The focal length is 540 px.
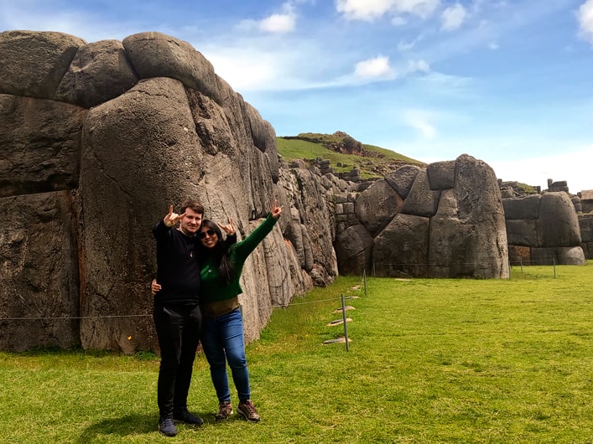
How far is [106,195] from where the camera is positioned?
27.4ft

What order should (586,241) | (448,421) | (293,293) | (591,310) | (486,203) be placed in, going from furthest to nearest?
(586,241) > (486,203) > (293,293) > (591,310) > (448,421)

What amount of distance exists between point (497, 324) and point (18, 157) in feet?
30.0

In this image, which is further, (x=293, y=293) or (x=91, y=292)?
(x=293, y=293)

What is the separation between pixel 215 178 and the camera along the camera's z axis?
9163 mm

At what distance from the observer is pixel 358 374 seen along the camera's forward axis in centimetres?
696

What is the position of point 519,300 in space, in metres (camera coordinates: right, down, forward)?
(5.42, 1.91, 13.41)

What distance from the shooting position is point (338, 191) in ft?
81.2

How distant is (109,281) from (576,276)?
17187 millimetres

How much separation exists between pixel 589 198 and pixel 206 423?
4252 centimetres

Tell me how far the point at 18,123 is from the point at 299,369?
21.0ft

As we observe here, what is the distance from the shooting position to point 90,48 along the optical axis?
30.1 ft

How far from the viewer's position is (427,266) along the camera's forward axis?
20.5 m

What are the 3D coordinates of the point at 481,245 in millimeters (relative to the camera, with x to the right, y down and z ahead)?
(6564, 847, 19481)

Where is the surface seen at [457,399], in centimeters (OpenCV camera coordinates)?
(174, 192, 592)

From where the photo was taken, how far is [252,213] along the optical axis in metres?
11.9

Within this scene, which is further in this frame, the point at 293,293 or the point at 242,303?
the point at 293,293

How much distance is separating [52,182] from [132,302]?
8.93 ft

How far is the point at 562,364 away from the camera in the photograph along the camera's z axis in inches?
283

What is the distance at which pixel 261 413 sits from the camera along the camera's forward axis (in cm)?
557

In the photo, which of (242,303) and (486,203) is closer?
(242,303)

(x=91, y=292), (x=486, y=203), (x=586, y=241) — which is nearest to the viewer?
(x=91, y=292)

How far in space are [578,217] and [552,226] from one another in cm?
685
